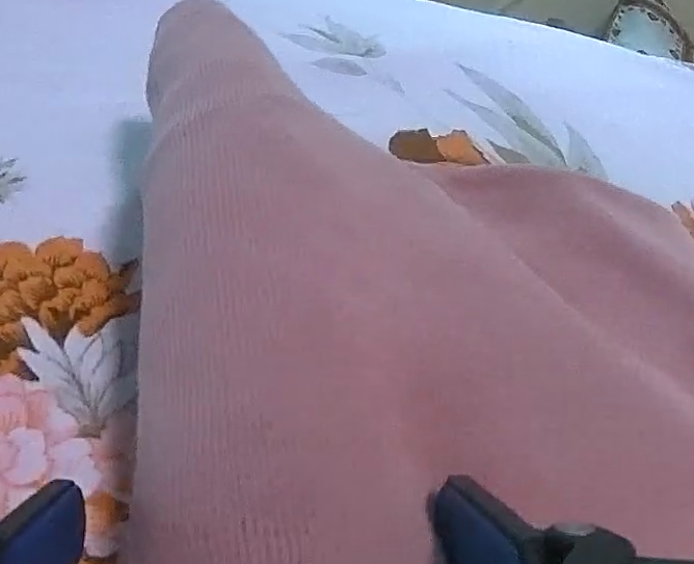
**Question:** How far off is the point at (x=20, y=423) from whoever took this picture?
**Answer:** Approximately 18.0 centimeters

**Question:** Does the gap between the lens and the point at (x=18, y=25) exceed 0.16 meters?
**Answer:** Yes

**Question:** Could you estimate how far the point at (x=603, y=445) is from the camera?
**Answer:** Approximately 19.3 centimeters

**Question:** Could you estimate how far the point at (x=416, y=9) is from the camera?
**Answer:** Approximately 51.5 centimeters

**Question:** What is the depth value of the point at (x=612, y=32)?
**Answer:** Approximately 140.2 centimeters

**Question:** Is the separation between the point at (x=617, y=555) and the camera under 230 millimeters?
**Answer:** Yes

